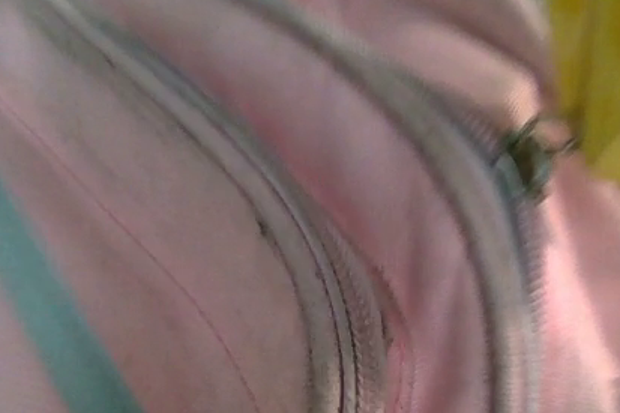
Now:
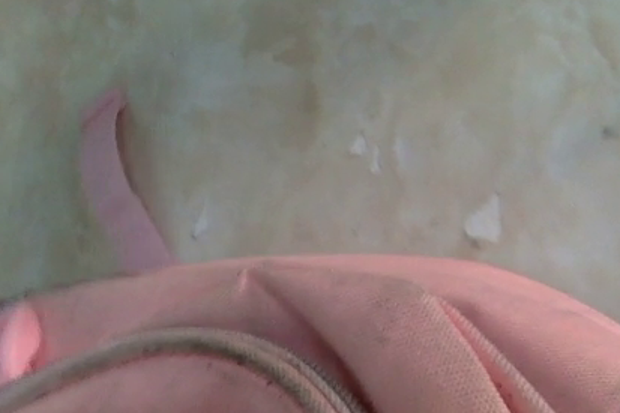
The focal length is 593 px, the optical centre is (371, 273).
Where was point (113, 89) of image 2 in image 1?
out of view
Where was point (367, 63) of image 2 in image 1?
out of view
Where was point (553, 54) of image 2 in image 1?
out of view
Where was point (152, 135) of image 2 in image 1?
out of view
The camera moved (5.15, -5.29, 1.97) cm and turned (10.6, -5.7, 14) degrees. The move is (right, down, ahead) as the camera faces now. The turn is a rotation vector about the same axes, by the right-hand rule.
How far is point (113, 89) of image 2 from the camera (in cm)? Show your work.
Same point in image 1: out of view, so can't triangulate
Estimated depth ≈ 28.0 cm
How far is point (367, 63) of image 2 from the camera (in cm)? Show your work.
Same point in image 1: out of view, so can't triangulate
Estimated depth ≈ 22.1 cm
